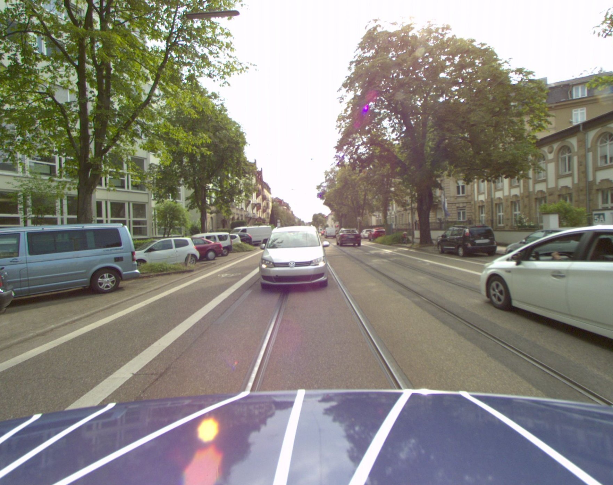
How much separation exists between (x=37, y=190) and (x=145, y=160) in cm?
920

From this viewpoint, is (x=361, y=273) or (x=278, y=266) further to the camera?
(x=361, y=273)

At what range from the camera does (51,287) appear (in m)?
7.88

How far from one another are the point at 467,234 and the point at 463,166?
4.57 m

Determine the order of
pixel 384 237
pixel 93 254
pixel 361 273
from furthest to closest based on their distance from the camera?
1. pixel 384 237
2. pixel 361 273
3. pixel 93 254

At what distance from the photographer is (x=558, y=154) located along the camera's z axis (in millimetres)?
23676

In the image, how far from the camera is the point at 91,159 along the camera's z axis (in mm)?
11219

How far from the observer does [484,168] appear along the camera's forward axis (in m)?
18.5

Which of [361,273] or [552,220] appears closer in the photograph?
[361,273]

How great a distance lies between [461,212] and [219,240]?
37.2 m

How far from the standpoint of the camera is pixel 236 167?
2306 cm

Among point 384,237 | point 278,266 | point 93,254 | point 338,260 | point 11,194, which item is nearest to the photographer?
point 278,266

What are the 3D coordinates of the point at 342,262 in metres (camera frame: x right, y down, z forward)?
(1.77, 0.95, 15.64)

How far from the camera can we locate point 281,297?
793 centimetres

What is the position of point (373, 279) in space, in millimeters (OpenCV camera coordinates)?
(2141, 1170, 10215)

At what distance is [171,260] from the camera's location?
14.6 metres

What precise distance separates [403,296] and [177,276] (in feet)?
28.4

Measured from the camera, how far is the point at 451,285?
9.03m

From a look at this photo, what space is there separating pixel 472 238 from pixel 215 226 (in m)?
36.0

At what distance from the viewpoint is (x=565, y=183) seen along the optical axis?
23255 mm

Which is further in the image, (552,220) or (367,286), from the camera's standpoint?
(552,220)

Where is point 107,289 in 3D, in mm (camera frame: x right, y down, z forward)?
(-5557, 1299, 8752)

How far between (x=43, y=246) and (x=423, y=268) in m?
12.2
